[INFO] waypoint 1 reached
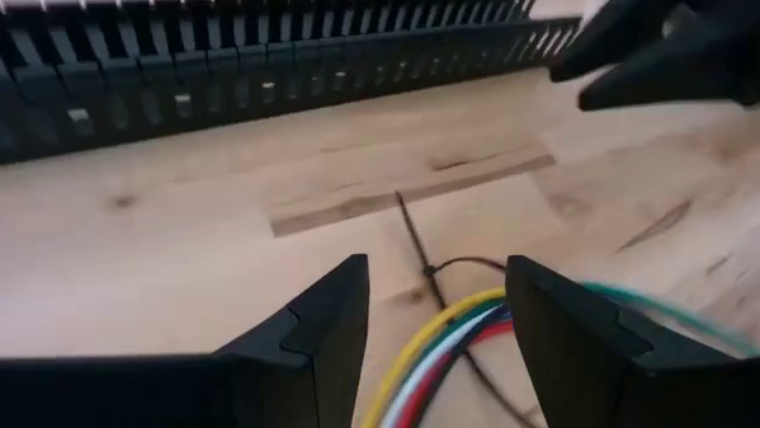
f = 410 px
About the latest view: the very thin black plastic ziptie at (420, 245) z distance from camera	219 mm.
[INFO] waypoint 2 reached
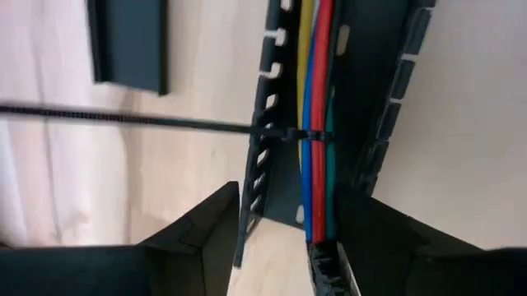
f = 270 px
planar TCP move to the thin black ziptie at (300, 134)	Right: 2 mm, up: 28 mm.
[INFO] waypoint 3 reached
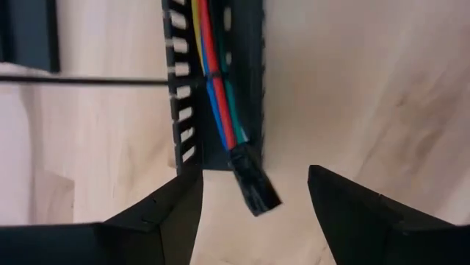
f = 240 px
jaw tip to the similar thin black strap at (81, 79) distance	178 mm.
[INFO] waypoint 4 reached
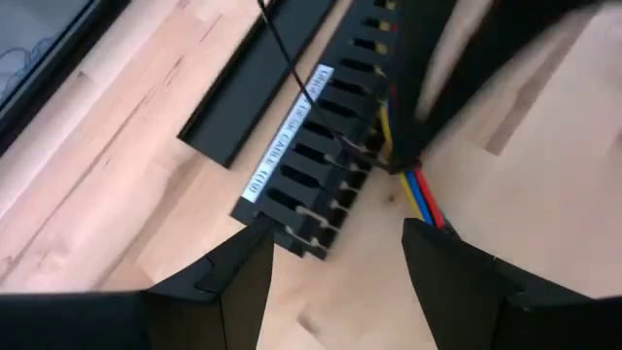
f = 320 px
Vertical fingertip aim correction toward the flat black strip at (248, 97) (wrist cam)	Up.
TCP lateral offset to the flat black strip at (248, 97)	Left: 63 mm.
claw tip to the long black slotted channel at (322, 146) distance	80 mm.
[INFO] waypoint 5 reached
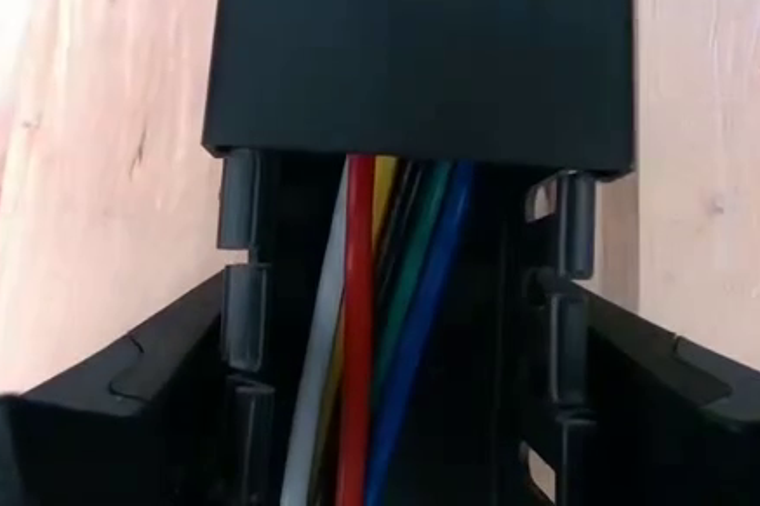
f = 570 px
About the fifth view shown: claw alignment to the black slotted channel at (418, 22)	Right: 0 mm, up: 52 mm.
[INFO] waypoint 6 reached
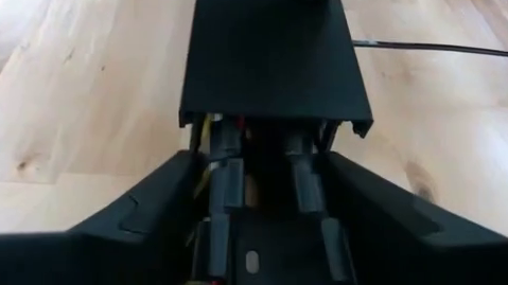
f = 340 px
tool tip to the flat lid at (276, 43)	41 mm.
